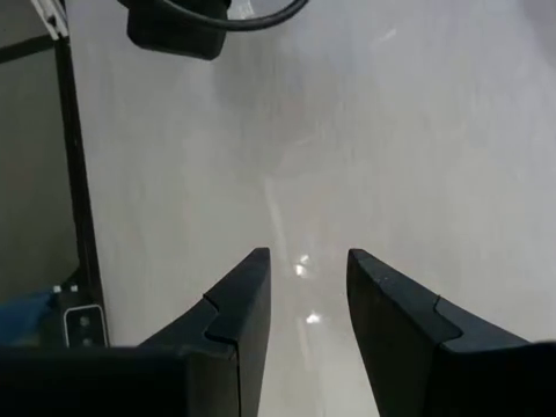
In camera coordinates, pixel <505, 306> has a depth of 28.5 cm.
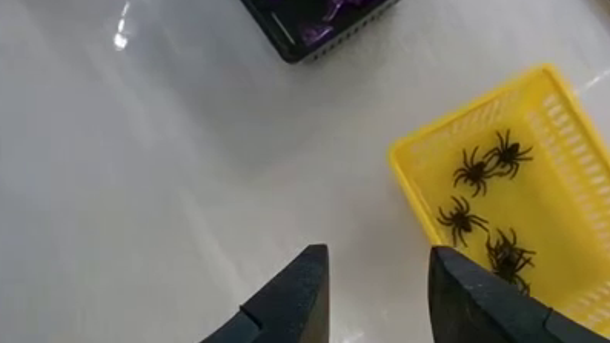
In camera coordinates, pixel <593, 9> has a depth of 34.4 cm.
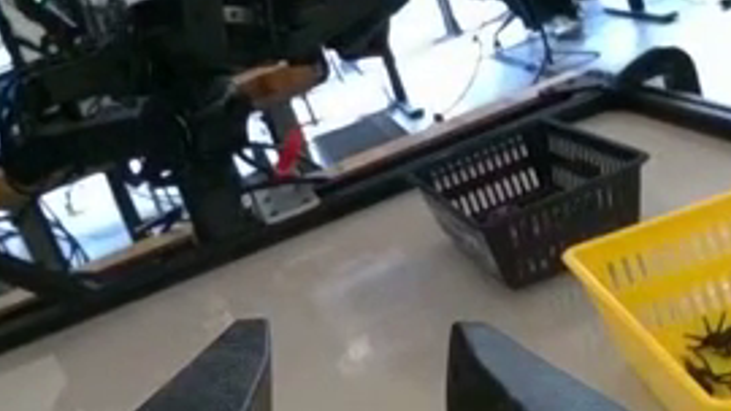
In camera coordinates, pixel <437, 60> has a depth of 418.9 cm.
